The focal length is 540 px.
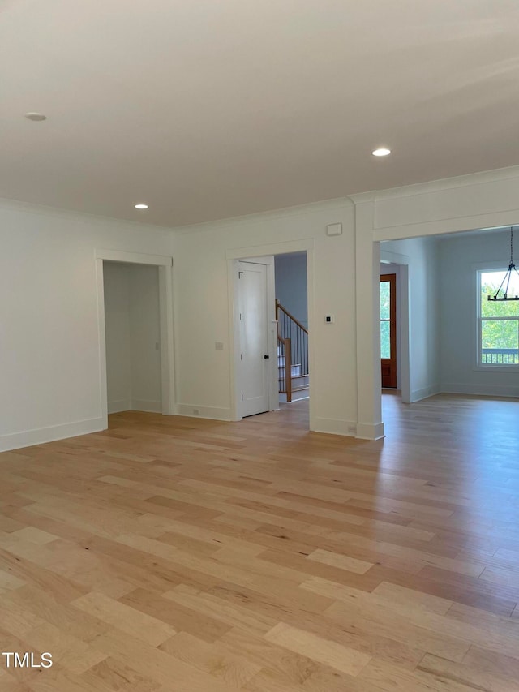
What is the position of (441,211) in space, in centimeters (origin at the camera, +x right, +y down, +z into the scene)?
(189, -140, 555)

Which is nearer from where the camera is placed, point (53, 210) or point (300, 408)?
point (53, 210)

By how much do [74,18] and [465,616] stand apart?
131 inches

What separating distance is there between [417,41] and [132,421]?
6265 millimetres

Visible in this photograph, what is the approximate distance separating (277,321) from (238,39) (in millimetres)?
5854

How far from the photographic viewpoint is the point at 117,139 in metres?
4.03

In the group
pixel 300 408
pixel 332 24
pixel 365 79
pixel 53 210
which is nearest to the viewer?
pixel 332 24

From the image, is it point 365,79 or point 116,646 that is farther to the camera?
point 365,79

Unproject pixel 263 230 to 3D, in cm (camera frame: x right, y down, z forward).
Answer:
(5, -152, 707)

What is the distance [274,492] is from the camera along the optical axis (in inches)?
172

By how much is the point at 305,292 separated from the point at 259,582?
985cm

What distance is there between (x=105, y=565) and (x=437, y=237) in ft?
28.1

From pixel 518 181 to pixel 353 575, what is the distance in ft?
13.2

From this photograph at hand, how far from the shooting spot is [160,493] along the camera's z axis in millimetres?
4414

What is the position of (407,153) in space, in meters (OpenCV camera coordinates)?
(1.26, -1.63, 4.55)

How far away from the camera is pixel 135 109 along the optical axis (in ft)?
11.5

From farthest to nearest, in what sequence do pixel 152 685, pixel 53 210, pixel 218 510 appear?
pixel 53 210, pixel 218 510, pixel 152 685

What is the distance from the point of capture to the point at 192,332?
26.0ft

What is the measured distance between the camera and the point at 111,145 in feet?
13.7

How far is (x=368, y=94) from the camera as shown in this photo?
11.0ft

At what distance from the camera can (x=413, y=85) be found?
325 cm

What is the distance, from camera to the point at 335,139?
164 inches

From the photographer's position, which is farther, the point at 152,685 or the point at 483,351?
the point at 483,351
